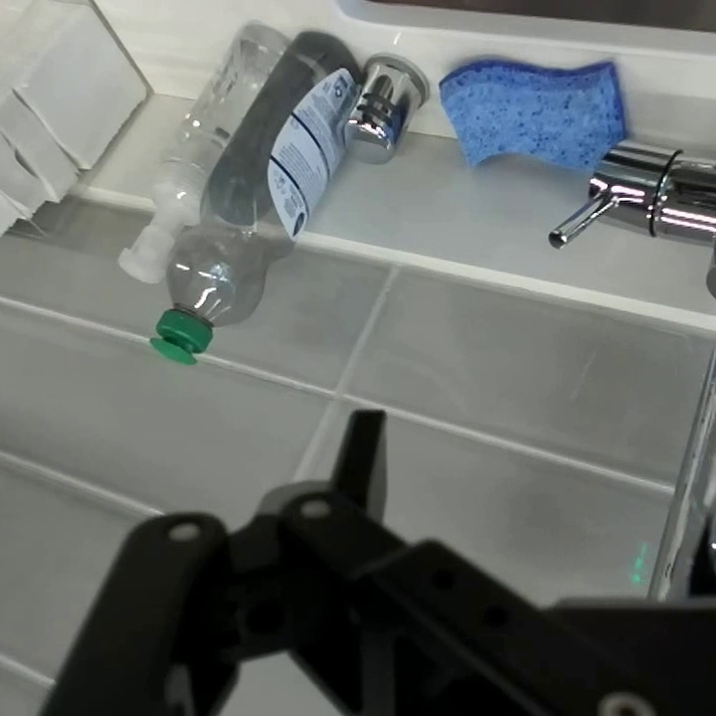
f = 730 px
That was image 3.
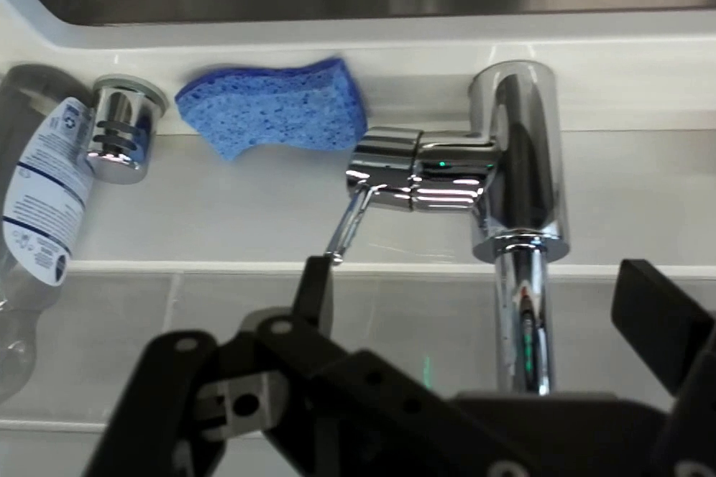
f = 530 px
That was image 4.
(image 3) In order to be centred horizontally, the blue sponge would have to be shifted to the left.
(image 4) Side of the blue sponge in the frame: left.
